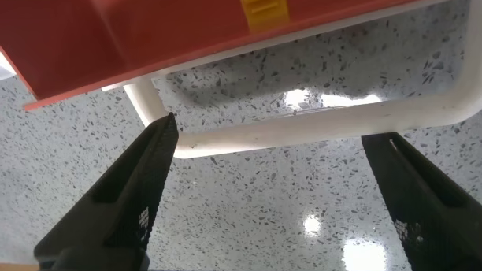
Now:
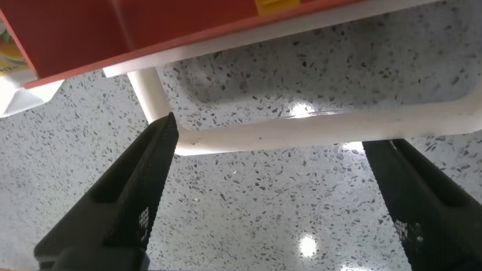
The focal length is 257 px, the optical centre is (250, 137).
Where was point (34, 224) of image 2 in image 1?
[26, 213]
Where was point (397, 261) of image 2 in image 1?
hidden
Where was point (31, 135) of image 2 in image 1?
[6, 115]
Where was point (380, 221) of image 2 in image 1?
hidden
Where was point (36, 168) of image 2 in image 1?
[18, 153]
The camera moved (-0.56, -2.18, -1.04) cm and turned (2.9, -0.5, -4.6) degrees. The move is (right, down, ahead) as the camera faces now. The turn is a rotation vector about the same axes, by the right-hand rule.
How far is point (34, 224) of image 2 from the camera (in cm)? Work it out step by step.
Same point in image 1: (26, 213)
Lens distortion: small
Corrected for the turn = (26, 213) rotated by (-2.9, 0.5, 4.6) degrees = (21, 208)
Disparity in y = 208 - 224 = -16 px
Pixels from centre = 208 - 137 = 71 px
Depth = (focal length · move down - pixels from centre · move ahead) / disparity = (257 · (-2.18) - 71 · (-1.04)) / (-16) = (-560.26 - (-73.84)) / (-16) = -486.42 / (-16) = 30.4 cm
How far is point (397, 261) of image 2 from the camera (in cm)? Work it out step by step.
Same point in image 1: hidden, so can't triangulate
Depth by eye ≈ 18.5 cm
